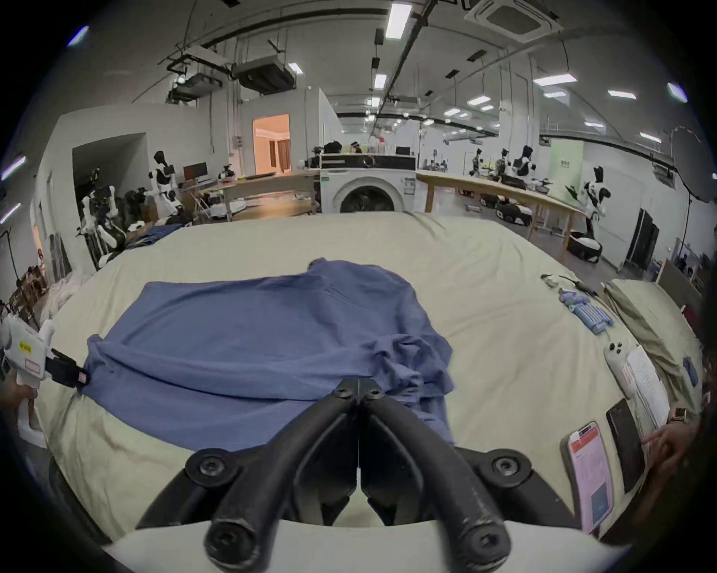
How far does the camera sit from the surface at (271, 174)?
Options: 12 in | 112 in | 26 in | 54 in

54 in

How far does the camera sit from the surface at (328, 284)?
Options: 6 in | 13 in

13 in

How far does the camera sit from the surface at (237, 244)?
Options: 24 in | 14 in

24 in

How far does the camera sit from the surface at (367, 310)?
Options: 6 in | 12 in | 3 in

12 in

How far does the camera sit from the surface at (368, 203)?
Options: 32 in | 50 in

50 in

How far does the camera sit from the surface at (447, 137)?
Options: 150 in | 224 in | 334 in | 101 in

224 in

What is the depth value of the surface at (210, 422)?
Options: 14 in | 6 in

6 in

